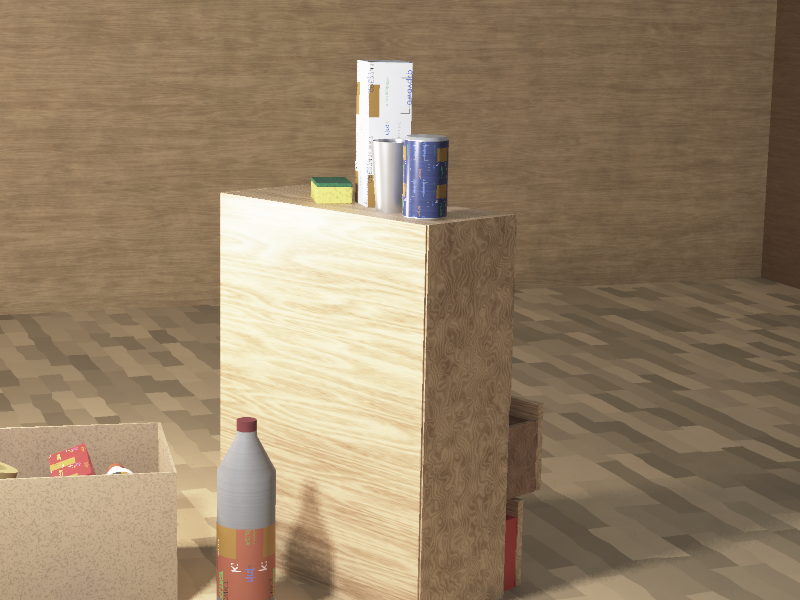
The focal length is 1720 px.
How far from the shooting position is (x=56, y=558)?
257.9 centimetres

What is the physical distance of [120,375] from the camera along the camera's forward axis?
4.167m

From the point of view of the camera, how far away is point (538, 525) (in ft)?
10.120

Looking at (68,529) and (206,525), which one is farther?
(206,525)

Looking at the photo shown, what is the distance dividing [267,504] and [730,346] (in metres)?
2.369

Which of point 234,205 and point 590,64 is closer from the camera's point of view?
point 234,205

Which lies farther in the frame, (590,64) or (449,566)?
(590,64)

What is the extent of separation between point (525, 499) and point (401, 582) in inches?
26.76

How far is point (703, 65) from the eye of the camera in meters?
5.530

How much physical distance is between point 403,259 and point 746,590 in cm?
80.7

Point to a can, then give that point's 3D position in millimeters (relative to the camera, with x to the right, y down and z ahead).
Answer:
[425,177], at (37, -178, 2506)

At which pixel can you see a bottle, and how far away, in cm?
[246, 518], 253.6 cm

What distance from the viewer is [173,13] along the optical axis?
488.9 centimetres

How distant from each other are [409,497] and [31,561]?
0.573 meters

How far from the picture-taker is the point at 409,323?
2.524m

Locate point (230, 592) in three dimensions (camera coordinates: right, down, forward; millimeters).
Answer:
(-252, 435, 2561)

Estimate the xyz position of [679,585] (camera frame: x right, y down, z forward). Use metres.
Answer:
(0.453, 0.463, 2.792)

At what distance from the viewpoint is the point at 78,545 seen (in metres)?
2.583

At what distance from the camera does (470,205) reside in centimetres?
532.5
